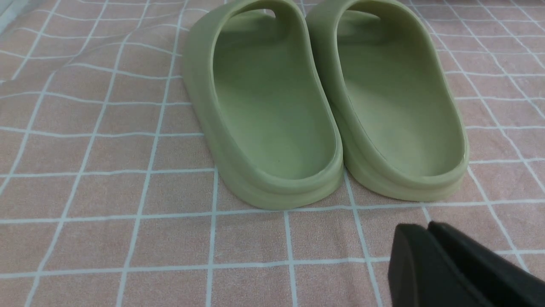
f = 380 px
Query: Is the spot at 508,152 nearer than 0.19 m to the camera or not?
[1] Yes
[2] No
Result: [2]
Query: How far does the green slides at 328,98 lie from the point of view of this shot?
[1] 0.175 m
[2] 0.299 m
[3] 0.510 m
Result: [2]
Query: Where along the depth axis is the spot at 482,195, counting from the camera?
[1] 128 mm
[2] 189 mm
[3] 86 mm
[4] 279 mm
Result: [4]
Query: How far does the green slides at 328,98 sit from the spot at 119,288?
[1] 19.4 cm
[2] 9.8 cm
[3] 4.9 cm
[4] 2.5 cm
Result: [1]
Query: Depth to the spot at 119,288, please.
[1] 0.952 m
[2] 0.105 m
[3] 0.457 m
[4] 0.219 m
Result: [4]
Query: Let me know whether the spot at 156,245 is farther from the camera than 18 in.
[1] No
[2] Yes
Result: [1]
